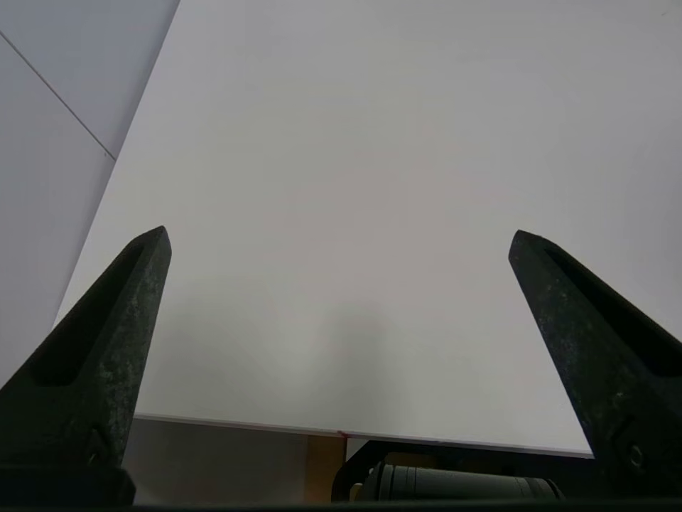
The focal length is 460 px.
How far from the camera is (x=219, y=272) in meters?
0.285

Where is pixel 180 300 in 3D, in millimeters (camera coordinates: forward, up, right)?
(280, -28, -101)

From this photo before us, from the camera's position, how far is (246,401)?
0.241m

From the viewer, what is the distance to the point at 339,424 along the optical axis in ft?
0.746

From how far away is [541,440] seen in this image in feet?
0.687

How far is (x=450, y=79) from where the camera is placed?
1.085ft

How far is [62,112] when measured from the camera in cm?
30.5

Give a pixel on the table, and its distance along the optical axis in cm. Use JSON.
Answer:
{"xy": [386, 178], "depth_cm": 29.7}

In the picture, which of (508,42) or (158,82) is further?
(158,82)

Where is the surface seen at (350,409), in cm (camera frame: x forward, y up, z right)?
(23.0, -7.7, 0.4)

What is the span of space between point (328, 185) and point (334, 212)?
2.3cm

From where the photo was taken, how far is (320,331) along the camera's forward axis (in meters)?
0.254

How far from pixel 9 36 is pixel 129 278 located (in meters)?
0.270

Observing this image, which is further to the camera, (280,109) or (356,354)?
(280,109)

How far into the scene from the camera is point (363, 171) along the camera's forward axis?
11.97 inches

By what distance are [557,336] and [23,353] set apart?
0.298 m

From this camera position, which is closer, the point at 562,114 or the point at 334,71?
the point at 562,114

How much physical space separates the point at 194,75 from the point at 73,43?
10.0 centimetres
